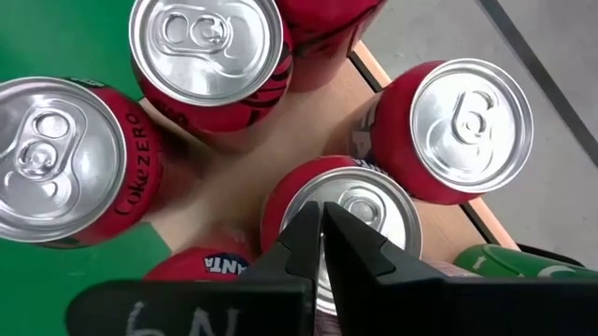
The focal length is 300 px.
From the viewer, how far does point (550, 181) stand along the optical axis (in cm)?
125.7

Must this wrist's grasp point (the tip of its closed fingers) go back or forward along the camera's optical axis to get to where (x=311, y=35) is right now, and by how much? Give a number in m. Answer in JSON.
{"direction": "forward", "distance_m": 0.031}

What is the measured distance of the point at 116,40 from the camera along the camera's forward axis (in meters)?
0.267

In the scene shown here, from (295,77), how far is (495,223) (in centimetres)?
24.5

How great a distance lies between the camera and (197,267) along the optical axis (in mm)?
110

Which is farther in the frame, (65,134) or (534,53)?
(534,53)

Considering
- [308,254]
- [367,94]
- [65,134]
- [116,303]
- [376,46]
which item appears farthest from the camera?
[376,46]

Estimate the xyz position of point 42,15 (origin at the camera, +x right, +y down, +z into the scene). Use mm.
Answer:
(-221, -131, 261)

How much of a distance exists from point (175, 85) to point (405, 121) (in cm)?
8.8

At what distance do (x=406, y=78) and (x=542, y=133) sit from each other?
1.512 meters

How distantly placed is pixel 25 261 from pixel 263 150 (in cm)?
21.7

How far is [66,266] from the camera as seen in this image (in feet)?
0.821

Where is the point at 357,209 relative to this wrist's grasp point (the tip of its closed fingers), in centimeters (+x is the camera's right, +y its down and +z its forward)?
(1.1, -0.3, 0.1)

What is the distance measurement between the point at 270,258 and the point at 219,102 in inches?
2.54

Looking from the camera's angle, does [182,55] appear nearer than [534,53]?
Yes

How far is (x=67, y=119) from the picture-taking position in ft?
0.333

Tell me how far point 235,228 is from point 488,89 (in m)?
0.178

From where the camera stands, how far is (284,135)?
0.233 m

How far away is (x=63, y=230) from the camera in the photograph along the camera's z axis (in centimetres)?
10.0

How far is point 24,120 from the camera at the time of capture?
10.0cm

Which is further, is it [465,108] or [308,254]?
[465,108]

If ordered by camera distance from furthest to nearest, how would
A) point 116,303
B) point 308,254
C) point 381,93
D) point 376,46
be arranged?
point 376,46, point 381,93, point 308,254, point 116,303

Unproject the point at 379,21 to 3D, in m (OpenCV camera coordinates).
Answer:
(0.330, -0.579, 1.204)

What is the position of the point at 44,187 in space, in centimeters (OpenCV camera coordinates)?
(-8.4, 0.7, 10.0)

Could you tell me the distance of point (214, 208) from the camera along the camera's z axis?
0.734 ft

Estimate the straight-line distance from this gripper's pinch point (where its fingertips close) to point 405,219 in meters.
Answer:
0.031

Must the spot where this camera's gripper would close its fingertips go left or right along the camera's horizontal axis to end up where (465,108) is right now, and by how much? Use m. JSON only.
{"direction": "right", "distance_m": 0.057}
